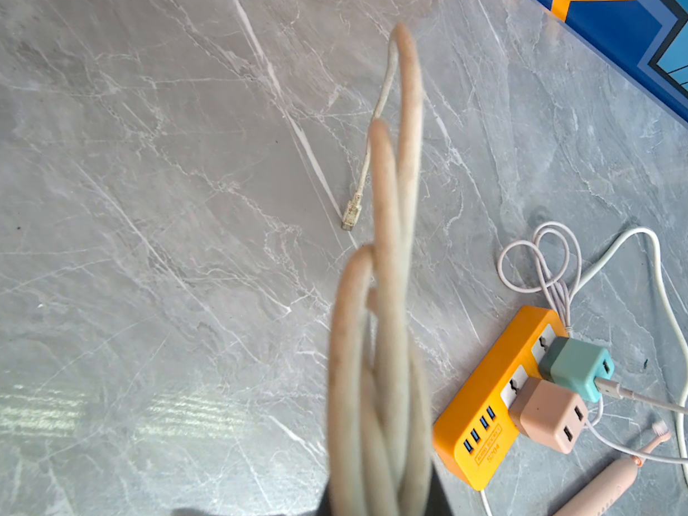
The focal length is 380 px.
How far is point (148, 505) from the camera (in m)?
0.21
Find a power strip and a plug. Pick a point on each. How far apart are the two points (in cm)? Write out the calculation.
Power strip: at (476, 433), depth ~ 29.9 cm
Plug: at (547, 412), depth ~ 29.3 cm
Difference in the image plane ~ 5.7 cm
Depth difference = 29.9 - 29.3 = 0.6 cm
Total distance = sqrt(difference in the image plane**2 + depth difference**2) = sqrt(5.7**2 + 0.6**2) = 5.7 cm
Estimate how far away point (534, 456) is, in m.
0.37
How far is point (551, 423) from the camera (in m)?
0.28
